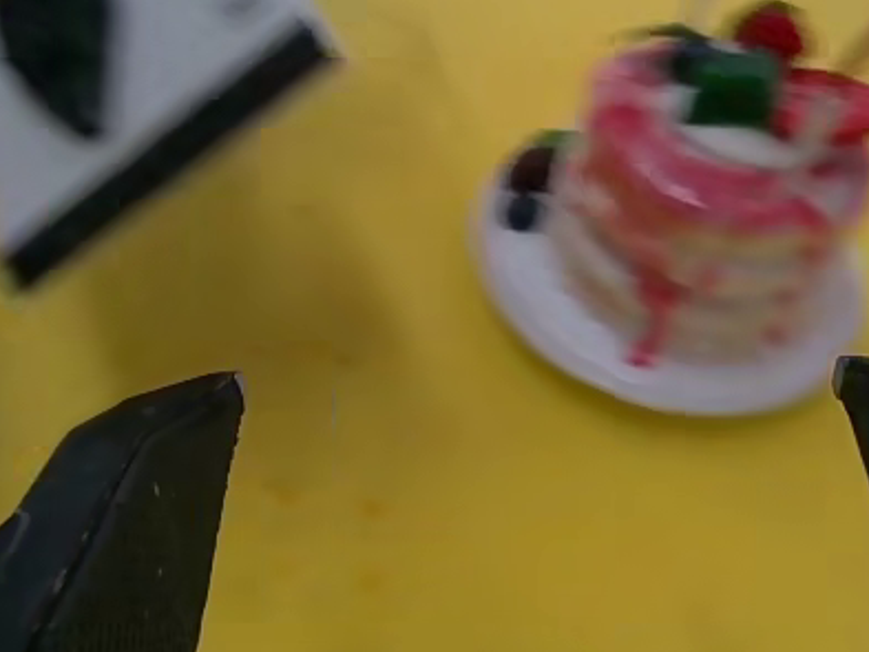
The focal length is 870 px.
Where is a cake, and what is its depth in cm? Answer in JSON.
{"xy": [697, 237], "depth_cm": 21.7}
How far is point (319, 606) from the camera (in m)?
0.20
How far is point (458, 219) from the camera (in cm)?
28.6
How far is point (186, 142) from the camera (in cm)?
17.2
